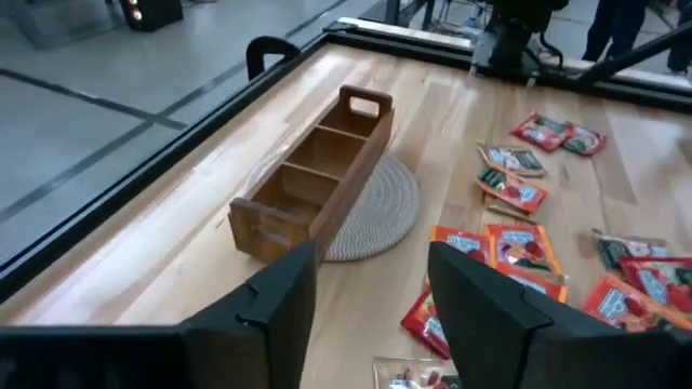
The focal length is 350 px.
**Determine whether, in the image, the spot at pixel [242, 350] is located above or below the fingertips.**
below

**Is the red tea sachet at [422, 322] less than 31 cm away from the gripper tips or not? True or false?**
true

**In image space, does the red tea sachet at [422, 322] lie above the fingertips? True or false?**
false

